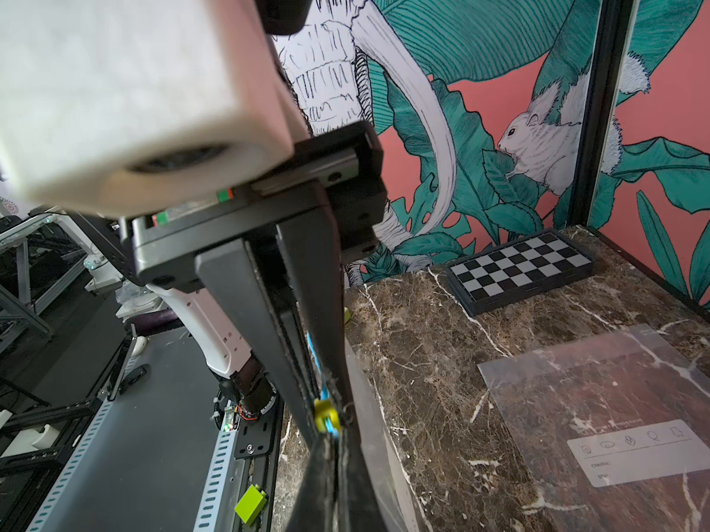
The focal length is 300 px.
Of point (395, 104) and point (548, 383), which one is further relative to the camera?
point (395, 104)

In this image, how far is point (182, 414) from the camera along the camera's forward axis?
607mm

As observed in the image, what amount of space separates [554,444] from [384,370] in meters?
0.26

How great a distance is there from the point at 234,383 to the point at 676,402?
0.63 meters

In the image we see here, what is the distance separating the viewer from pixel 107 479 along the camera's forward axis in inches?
21.06

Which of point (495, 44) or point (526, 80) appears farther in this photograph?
point (526, 80)

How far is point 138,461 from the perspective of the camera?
54.9 centimetres

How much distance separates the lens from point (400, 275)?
29.87 inches

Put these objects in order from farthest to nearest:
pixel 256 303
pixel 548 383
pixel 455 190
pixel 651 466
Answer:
pixel 455 190 → pixel 548 383 → pixel 651 466 → pixel 256 303

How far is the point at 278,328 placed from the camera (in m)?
0.10

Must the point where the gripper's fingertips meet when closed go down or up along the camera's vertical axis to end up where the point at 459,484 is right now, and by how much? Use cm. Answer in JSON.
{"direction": "down", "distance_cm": 22.6}

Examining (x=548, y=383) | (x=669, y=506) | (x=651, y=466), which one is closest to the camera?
(x=669, y=506)

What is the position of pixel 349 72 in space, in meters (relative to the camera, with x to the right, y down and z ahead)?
(-0.014, -0.331, 0.558)

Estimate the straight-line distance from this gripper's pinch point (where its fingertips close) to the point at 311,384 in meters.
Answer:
0.02

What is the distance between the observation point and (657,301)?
1.776ft

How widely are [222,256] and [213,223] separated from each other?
0.042ft

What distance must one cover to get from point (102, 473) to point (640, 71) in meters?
1.20

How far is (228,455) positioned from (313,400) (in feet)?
1.77

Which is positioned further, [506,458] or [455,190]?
[455,190]

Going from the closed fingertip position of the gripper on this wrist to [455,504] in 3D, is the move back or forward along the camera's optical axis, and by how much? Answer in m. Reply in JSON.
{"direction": "forward", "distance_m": 0.304}

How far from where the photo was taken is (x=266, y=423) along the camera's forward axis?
53.7cm

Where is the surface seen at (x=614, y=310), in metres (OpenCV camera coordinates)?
(0.444, 0.073, 0.549)

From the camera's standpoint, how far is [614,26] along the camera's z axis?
1.803 feet

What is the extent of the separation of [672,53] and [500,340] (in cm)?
48.2

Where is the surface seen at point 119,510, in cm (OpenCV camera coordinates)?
(-42.0, 40.6, 48.6)

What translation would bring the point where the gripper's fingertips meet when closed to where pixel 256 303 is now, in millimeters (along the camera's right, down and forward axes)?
(-26, -41, 4)

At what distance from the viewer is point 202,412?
1.964ft
